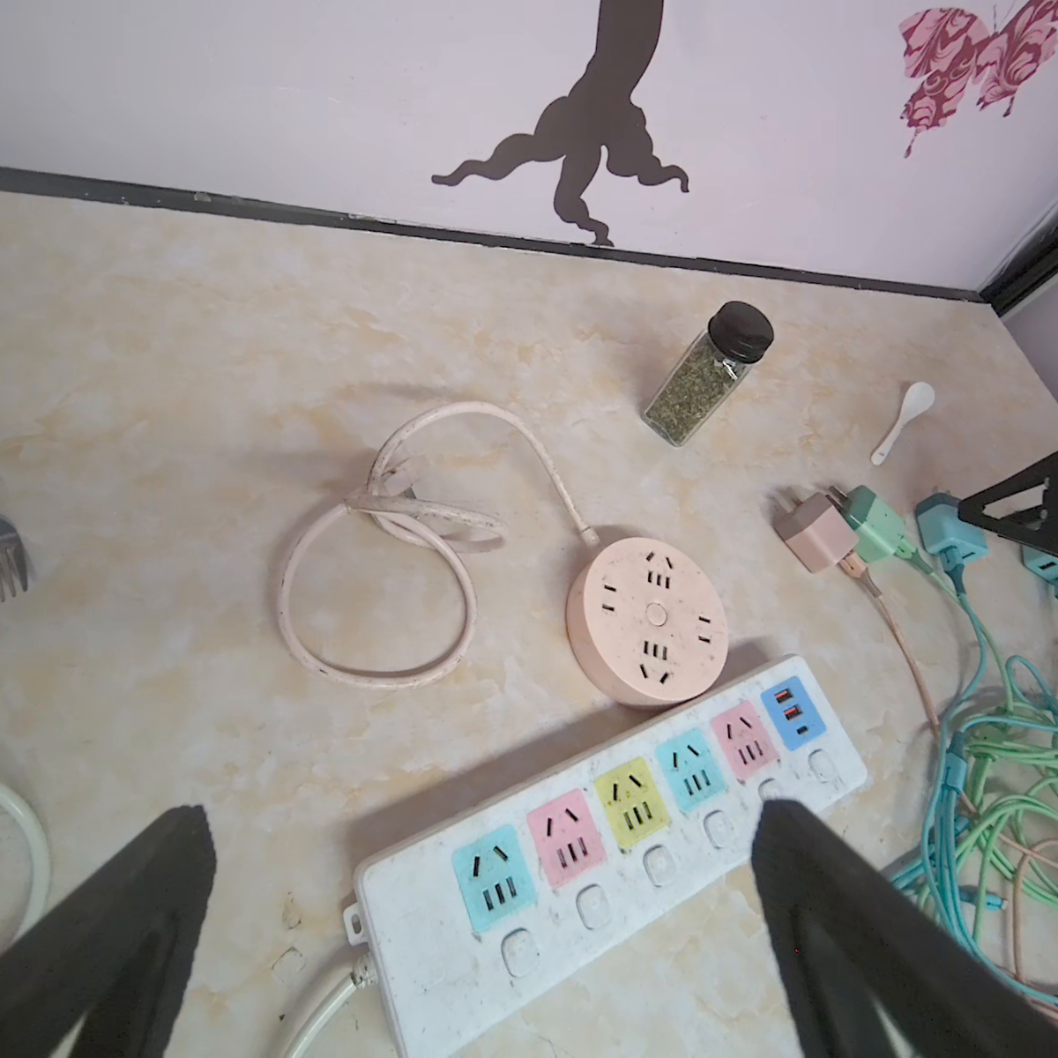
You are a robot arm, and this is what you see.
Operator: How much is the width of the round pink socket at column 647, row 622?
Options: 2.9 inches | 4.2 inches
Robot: 4.2 inches
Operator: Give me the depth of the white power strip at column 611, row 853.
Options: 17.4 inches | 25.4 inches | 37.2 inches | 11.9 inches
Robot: 11.9 inches
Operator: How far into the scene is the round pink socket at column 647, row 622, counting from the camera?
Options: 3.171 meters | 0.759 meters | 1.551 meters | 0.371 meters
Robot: 0.371 meters
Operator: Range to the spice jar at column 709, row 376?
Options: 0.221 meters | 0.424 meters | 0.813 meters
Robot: 0.424 meters
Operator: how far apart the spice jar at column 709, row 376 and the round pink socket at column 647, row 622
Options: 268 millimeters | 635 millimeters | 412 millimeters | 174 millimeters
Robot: 174 millimeters
